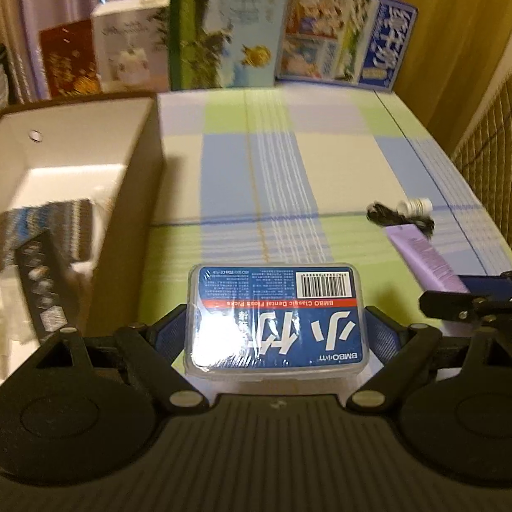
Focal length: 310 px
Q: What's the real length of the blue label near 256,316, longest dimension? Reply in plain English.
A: In the real world, the longest dimension of the blue label near 256,316 is about 7.2 centimetres.
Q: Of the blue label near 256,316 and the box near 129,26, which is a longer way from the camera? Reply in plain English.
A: Checking the blue label near 256,316 against the box near 129,26, the farther from the camera turns out to be the box.
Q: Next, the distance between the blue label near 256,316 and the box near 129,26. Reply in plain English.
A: From the blue label near 256,316 to the box near 129,26 it is 52.4 centimetres.
